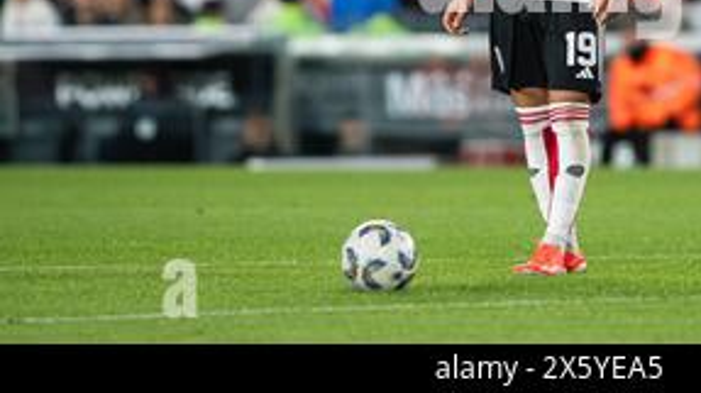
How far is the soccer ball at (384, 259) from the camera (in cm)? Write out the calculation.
Endpoints: (340, 255), (418, 255)
Actual size: about 31.9 cm
Size in the image = 418 - 340 = 78 px
Focal length: about 2770 px
Depth = focal length * actual size / size in the image = 2770 * 31.9 / 78 = 1132.9 cm
